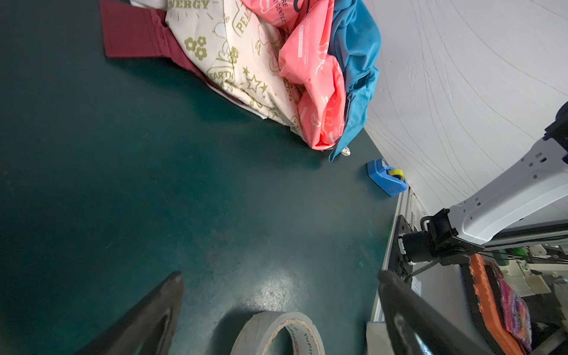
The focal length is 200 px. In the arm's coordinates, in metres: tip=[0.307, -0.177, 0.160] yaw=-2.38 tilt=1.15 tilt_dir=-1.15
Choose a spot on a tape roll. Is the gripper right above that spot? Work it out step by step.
Tape roll: pixel (259, 332)
Going straight down, the gripper lands at: (188, 301)
Offset right in the image ≈ 0.061 m
Offset up in the image ≈ -0.024 m
Image right, in the arm's axes = (cos(yaw), sin(yaw)) = (cos(-2.38), sin(-2.38)) = (-0.724, -0.690)
Image up, in the arm's axes = (-sin(yaw), cos(yaw)) = (0.690, -0.724)
Move = offset right × image right + offset up × image up = 0.061 × (-0.724, -0.690) + (-0.024) × (0.690, -0.724) = (-0.061, -0.025) m
New position = tip + move = (0.307, -0.177) + (-0.061, -0.025) = (0.246, -0.202) m
Length of the move = √((-0.061)² + (-0.025)²) = 0.066 m
Lined up (within 0.02 m)? 0.066 ≥ 0.02, so no
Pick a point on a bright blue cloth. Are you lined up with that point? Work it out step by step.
Bright blue cloth: pixel (356, 36)
Going straight down, the gripper lands at: (188, 301)
Offset right in the image ≈ 0.133 m
Offset up in the image ≈ 0.341 m
Image right, in the arm's axes = (cos(yaw), sin(yaw)) = (cos(-2.38), sin(-2.38)) = (-0.724, -0.690)
Image up, in the arm's axes = (-sin(yaw), cos(yaw)) = (0.690, -0.724)
Move = offset right × image right + offset up × image up = 0.133 × (-0.724, -0.690) + 0.341 × (0.690, -0.724) = (0.139, -0.339) m
New position = tip + move = (0.307, -0.177) + (0.139, -0.339) = (0.446, -0.516) m
Length of the move = √(0.139² + (-0.339)²) = 0.366 m
Lined up (within 0.02 m)? 0.366 ≥ 0.02, so no
